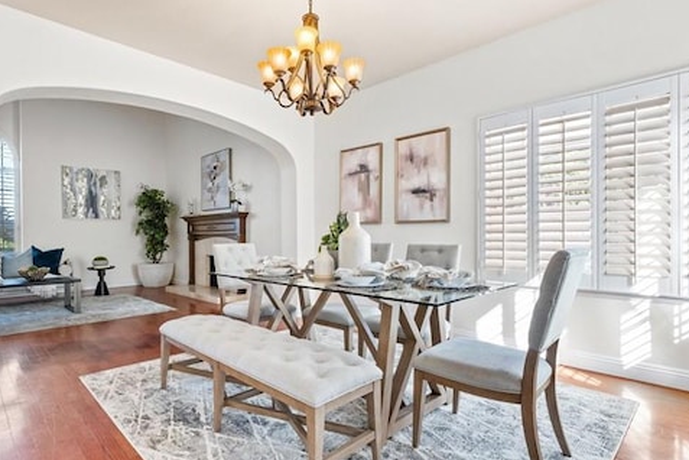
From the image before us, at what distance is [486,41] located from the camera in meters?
3.56

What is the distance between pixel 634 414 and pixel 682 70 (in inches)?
85.9

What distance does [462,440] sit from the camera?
197cm

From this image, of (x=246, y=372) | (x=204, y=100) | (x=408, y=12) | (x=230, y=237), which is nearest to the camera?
(x=246, y=372)

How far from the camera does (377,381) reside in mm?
1680

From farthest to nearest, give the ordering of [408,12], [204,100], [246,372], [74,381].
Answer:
1. [204,100]
2. [408,12]
3. [74,381]
4. [246,372]

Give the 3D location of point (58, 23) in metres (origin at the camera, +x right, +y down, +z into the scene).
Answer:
(-2.27, -1.63, 2.98)

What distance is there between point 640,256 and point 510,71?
1.78m

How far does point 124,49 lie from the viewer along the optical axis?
3371 mm

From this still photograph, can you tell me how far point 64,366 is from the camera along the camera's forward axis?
9.24 ft

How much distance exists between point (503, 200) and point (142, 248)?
21.3 ft

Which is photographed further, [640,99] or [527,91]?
[527,91]

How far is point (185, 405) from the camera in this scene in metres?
2.23

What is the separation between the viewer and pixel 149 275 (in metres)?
6.95

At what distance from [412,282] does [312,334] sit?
3.70 ft

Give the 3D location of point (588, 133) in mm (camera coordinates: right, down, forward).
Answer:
(1804, -713, 3073)

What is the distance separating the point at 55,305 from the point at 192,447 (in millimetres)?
4591

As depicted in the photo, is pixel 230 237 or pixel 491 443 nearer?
pixel 491 443

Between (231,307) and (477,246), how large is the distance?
2.22 m

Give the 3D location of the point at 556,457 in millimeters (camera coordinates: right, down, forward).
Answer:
(958, 1037, 1841)

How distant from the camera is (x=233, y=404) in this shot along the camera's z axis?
201 centimetres

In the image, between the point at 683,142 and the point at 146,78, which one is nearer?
the point at 683,142

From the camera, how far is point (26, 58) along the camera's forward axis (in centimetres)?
280
